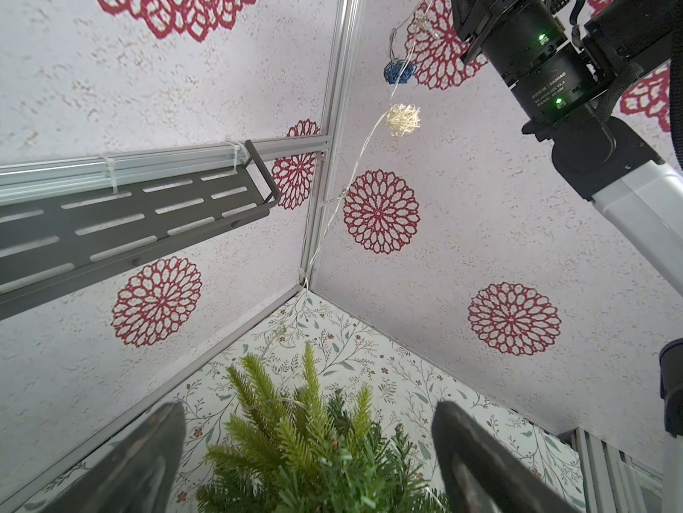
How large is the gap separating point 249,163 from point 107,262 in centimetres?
25.8

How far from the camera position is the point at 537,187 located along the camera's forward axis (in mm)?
575

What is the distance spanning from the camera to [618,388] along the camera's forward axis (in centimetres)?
63.1

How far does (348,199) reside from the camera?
0.796m

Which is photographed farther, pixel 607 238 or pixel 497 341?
pixel 497 341

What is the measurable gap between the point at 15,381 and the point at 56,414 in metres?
0.092

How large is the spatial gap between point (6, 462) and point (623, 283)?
3.363 feet

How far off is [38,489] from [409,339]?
0.800m

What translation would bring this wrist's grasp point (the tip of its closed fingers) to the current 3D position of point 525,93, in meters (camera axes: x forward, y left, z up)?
(0.207, -0.190, 0.202)

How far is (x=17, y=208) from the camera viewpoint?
0.252 meters

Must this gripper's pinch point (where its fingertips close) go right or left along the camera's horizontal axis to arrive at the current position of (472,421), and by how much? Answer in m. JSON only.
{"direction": "right", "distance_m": 0.044}

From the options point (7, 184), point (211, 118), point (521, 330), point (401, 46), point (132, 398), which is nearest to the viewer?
point (7, 184)

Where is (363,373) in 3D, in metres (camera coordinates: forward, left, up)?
(0.657, -0.045, -0.248)

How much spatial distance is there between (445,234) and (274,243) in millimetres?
411

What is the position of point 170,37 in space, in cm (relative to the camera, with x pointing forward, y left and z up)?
(33.9, 21.5, 25.8)

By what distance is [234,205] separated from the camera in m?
0.417

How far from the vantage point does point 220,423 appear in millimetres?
508

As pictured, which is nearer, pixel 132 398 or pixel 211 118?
pixel 211 118

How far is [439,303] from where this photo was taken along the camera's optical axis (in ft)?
2.517

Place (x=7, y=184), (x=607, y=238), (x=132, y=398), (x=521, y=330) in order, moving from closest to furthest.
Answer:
(x=7, y=184)
(x=132, y=398)
(x=607, y=238)
(x=521, y=330)

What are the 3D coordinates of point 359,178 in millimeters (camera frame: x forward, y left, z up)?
(755, -41, 192)

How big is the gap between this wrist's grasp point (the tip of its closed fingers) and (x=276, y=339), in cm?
62.7

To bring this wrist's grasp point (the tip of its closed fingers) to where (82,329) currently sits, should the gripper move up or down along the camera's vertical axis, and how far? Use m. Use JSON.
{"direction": "down", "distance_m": 0.050}

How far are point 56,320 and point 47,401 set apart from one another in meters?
0.129

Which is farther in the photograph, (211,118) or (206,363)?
(206,363)

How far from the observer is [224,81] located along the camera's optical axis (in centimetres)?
41.9

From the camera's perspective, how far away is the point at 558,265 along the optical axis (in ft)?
1.986
